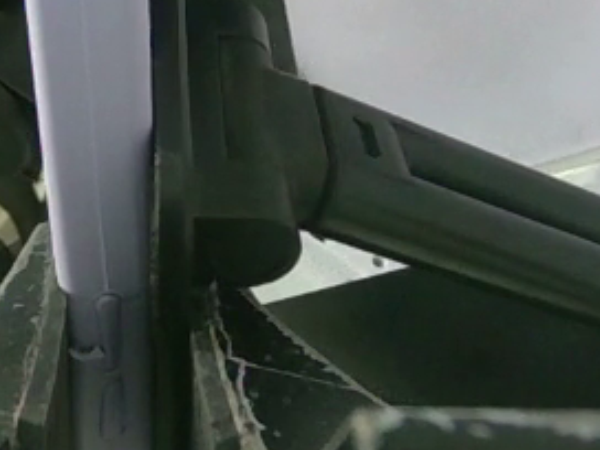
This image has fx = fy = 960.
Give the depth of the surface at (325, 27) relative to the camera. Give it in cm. About 77.6 centimetres.
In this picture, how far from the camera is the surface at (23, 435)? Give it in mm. About 70 millimetres.
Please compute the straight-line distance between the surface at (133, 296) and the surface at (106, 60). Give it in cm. About 2.9 centimetres.
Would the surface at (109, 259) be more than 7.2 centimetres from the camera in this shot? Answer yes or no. Yes.
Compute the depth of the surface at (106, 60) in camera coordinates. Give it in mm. About 89 millimetres.
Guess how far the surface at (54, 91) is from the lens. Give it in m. About 0.089 metres.
